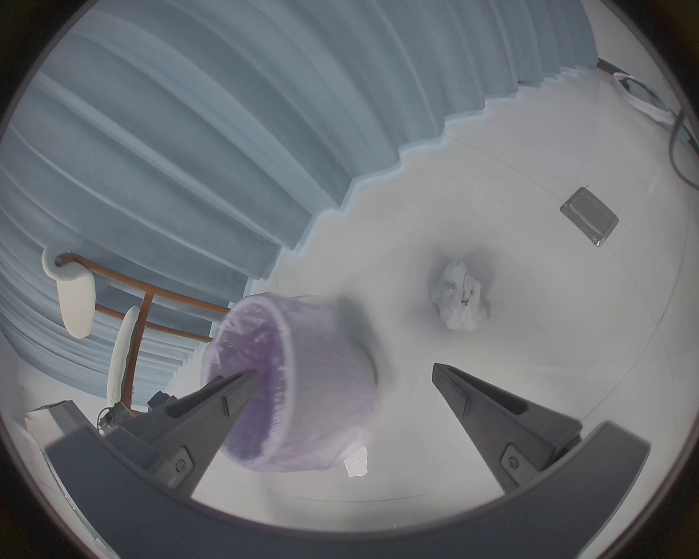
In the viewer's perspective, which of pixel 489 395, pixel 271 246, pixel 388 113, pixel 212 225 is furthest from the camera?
pixel 271 246

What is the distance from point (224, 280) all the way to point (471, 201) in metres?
0.87

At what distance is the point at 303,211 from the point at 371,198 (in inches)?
9.42

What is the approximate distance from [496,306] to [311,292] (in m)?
0.46

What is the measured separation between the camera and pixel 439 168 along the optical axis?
44.7cm

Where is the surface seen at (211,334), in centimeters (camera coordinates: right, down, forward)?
(-74.0, 29.3, 85.7)

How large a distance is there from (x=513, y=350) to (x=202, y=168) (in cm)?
76.8

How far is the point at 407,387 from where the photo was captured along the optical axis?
31.6 cm

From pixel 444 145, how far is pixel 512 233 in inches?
14.31

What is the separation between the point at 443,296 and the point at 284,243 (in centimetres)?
50.7

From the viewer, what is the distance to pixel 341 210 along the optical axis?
608 mm

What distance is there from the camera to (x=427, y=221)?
0.42 m

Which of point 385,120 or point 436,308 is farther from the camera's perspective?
point 385,120

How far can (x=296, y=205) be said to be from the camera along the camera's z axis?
60.1 centimetres

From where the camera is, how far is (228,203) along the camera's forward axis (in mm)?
436

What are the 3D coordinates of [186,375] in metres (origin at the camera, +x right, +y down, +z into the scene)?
(-1.127, 0.663, 0.962)

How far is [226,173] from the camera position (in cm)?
41.1

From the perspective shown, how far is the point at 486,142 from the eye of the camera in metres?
0.38

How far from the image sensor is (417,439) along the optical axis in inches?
10.45

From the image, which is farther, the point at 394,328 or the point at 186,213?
the point at 186,213

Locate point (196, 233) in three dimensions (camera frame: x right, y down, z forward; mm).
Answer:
(-478, -147, 484)

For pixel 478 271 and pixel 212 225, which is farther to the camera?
pixel 212 225

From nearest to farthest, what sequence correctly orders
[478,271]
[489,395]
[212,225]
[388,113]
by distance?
1. [489,395]
2. [478,271]
3. [388,113]
4. [212,225]
